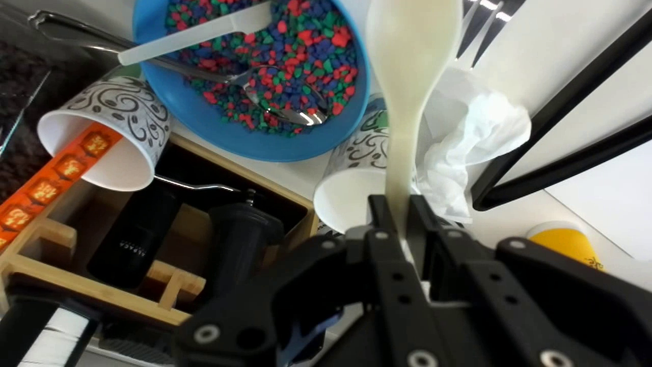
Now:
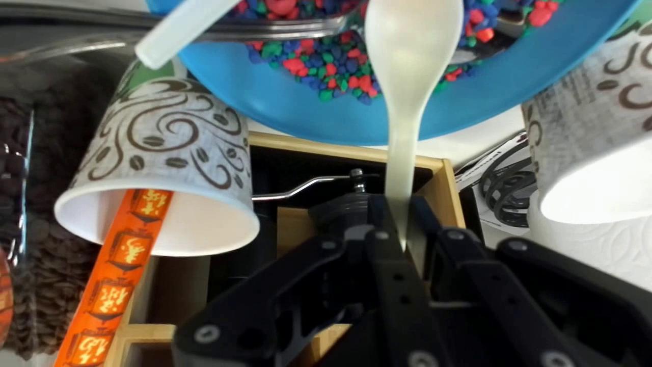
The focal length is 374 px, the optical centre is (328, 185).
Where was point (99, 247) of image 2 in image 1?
[50, 158]
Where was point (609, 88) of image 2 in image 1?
[349, 150]
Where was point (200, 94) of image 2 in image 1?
[148, 92]
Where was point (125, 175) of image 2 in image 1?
[88, 112]
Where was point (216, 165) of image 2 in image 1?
[140, 127]
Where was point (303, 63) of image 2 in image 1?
[214, 96]
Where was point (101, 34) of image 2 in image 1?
[105, 43]
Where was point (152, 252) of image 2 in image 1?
[82, 176]
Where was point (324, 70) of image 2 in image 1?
[227, 104]
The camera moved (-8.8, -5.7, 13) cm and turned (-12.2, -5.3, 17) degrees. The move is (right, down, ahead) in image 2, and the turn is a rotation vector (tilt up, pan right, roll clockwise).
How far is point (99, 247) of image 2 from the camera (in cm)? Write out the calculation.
Match in image 1: (50, 158)
Lens distortion: small
Corrected for the turn = (50, 158) rotated by (12.2, 5.3, -17) degrees = (89, 156)
Disparity in y = 156 - 247 = -91 px
Pixels from centre = 156 - 185 = -29 px
Depth = (focal length * move down - pixels from centre * move ahead) / disparity = (374 * (-5.7) - (-29) * 13) / (-91) = (-2131.8 - (-377)) / (-91) = -1754.8 / (-91) = 19.3 cm
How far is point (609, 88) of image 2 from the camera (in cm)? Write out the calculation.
Match in image 1: (349, 150)
Lens distortion: small
Corrected for the turn = (349, 150) rotated by (12.2, 5.3, -17) degrees = (361, 57)
Disparity in x = 361 - 609 = -248 px
Pixels from centre = 361 - 328 = 33 px
Depth = (focal length * move right - pixels from centre * move ahead) / disparity = (374 * (-8.8) - 33 * 13) / (-248) = (-3291.2 - 429) / (-248) = -3720.2 / (-248) = 15.0 cm
